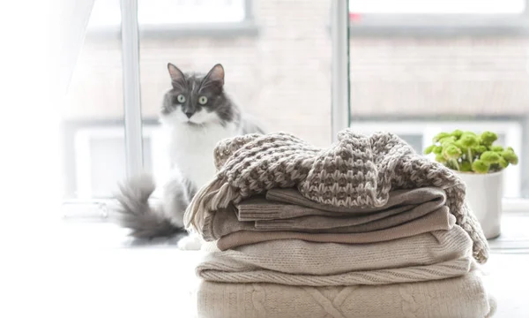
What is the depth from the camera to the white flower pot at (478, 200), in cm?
137.1
